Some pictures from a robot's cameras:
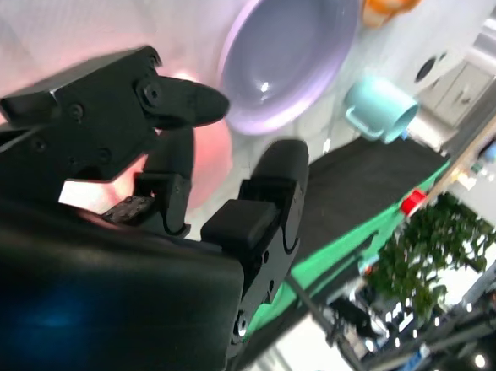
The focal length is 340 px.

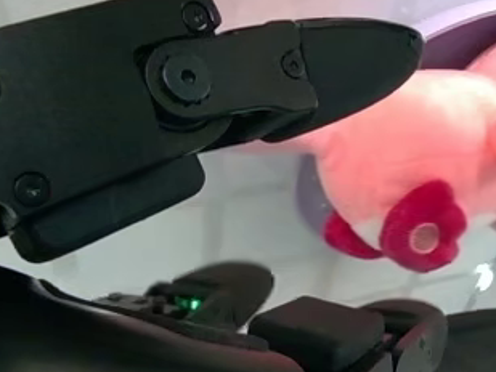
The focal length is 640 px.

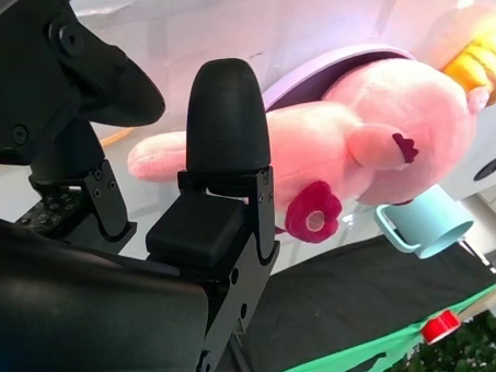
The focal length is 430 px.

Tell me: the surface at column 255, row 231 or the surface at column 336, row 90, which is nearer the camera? surface at column 255, row 231
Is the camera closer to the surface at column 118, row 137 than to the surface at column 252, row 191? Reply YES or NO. NO
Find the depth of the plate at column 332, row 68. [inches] 12.8
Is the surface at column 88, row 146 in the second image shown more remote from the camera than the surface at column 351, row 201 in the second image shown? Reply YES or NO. NO
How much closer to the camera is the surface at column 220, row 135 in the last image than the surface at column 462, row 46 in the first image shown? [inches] 25.6
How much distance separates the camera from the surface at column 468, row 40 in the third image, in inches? 16.4
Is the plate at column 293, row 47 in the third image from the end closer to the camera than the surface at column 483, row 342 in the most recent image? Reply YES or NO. YES
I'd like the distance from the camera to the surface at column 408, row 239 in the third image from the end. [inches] 154.8
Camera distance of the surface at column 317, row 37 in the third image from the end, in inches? 15.6
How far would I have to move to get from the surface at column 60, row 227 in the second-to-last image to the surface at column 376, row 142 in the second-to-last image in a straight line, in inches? 7.5
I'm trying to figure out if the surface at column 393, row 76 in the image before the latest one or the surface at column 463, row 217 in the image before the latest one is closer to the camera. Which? surface at column 393, row 76 in the image before the latest one
